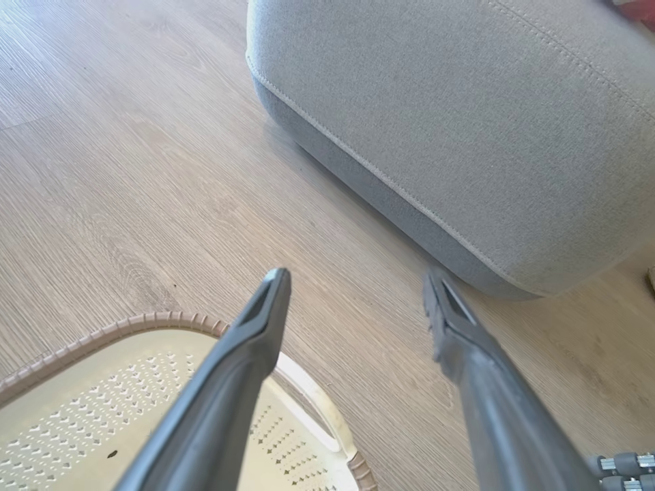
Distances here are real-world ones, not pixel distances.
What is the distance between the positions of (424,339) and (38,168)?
0.556 metres

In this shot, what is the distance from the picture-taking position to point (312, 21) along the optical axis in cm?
38.2

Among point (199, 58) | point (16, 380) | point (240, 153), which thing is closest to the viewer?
point (16, 380)

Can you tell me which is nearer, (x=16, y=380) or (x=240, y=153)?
(x=16, y=380)

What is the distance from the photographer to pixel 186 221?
0.470 metres

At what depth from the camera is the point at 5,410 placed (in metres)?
0.196

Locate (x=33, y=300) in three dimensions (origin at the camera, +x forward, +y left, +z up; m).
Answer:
(0.372, 0.303, -0.057)

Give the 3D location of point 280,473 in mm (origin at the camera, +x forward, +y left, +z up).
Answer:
(315, 42, -209)

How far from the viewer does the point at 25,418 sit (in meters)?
0.212

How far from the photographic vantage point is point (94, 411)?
0.853 ft

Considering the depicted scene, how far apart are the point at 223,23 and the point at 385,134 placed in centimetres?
61.9

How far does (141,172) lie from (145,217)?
0.082 meters

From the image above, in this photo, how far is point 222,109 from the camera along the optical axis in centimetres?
61.3

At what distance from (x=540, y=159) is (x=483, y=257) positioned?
0.471 feet

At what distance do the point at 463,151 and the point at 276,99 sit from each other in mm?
288

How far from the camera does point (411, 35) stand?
325mm

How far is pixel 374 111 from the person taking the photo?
393 mm

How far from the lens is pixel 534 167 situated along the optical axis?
307mm

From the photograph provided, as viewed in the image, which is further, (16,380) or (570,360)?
(570,360)

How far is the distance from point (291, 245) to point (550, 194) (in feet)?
1.088

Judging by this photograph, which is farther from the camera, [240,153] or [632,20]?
[240,153]

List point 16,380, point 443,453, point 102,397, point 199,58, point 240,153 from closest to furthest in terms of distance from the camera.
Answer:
point 16,380
point 102,397
point 443,453
point 240,153
point 199,58

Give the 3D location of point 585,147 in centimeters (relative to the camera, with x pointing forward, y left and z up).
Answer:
(27.4, -23.5, 9.0)
